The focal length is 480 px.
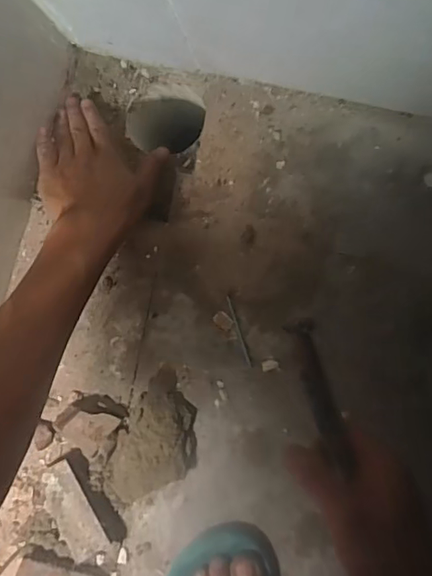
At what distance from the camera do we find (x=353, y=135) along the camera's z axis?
454 mm

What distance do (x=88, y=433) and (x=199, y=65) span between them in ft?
1.204

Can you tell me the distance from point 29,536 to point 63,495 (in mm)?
61

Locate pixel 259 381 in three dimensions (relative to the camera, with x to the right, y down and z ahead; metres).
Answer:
(0.043, 0.088, 0.477)

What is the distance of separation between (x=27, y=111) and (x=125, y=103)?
106mm

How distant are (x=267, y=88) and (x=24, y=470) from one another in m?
0.446

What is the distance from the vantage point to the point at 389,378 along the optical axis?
485mm

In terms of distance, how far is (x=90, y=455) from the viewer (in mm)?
497

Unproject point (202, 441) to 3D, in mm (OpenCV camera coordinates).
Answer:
(-11, 145, 489)

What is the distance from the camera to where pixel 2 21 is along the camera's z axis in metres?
0.377

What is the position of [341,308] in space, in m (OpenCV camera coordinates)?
(0.125, 0.020, 0.474)

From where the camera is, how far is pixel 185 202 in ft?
1.588

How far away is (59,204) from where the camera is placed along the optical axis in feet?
1.405

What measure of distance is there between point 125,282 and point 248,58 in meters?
0.249

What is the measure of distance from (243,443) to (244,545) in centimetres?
8.5

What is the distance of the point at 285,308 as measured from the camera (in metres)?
0.473

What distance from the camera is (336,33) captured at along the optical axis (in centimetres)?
33.1

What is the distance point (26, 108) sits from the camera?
44.3 cm
